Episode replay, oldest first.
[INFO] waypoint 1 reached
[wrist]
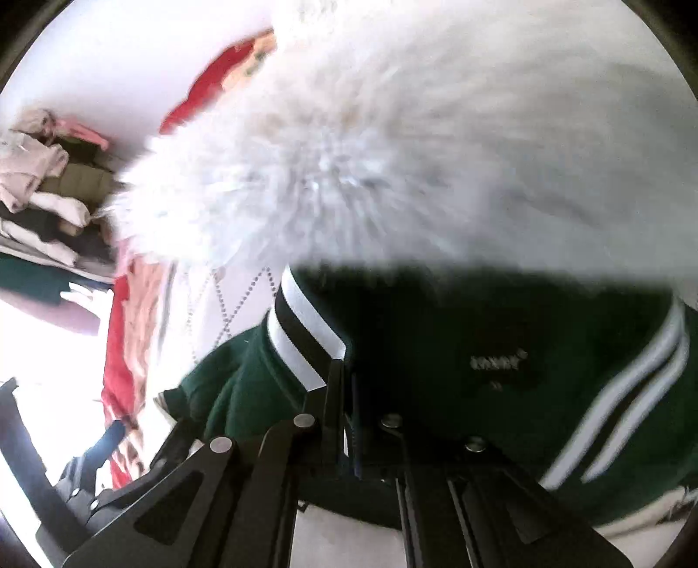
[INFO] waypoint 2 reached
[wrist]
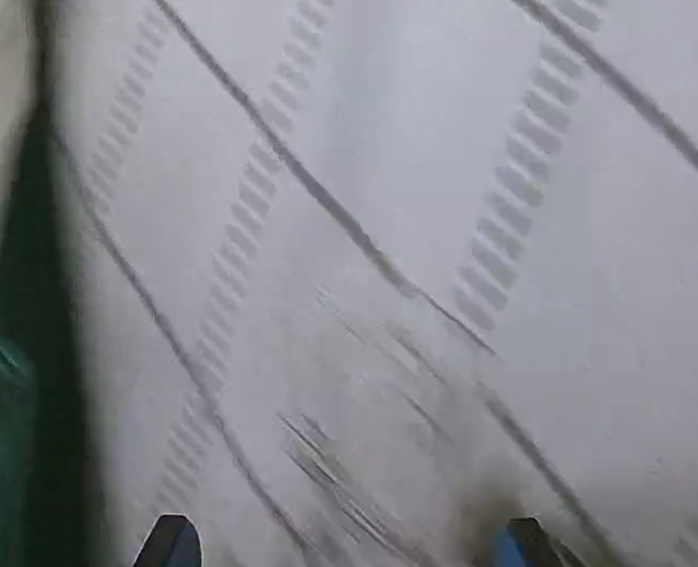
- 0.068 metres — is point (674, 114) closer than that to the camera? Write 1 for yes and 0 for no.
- 0
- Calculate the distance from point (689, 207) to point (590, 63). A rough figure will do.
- 0.03 metres
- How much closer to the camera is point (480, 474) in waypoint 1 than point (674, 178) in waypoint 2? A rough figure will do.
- 0.04 metres
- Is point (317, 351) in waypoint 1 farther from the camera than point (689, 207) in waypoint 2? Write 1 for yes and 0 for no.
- 1
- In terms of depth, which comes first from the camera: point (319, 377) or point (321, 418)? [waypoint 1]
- point (321, 418)
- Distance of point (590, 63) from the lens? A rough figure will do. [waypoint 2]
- 0.10 metres
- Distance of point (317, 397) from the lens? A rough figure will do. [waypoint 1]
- 0.09 metres
